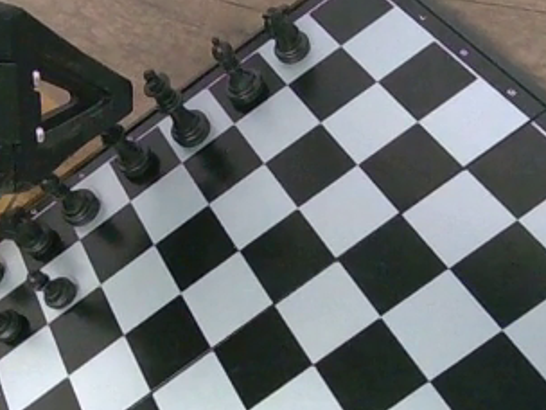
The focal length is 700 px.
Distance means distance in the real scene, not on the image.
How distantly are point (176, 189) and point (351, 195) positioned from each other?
0.088m

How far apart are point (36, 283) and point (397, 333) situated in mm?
165

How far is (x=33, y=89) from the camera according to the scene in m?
0.252

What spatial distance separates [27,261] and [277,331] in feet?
0.478

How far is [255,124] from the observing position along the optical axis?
1.114 feet

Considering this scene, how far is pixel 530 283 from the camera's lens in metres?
0.253

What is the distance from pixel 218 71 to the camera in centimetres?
36.9

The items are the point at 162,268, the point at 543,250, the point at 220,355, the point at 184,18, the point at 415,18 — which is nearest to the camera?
the point at 543,250

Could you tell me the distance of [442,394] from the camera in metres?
0.243

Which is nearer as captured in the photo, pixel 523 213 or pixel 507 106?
pixel 523 213

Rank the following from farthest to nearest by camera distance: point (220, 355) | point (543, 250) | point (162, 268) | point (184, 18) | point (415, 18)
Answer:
point (184, 18) → point (415, 18) → point (162, 268) → point (220, 355) → point (543, 250)

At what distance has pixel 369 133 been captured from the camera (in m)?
0.313

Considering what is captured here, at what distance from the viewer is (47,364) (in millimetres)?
313

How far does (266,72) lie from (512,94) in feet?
0.391

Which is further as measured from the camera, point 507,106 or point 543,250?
point 507,106

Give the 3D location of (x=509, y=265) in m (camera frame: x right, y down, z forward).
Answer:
(0.087, 0.023, 0.259)

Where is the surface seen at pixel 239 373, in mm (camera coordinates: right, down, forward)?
(-13, 67, 276)

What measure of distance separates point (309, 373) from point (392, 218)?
0.071 meters

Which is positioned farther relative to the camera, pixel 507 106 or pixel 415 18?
pixel 415 18

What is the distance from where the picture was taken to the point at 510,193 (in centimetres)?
27.4

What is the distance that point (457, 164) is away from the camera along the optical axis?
289mm

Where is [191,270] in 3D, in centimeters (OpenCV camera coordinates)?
(-3.6, 2.9, 31.0)

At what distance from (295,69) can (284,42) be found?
14 mm
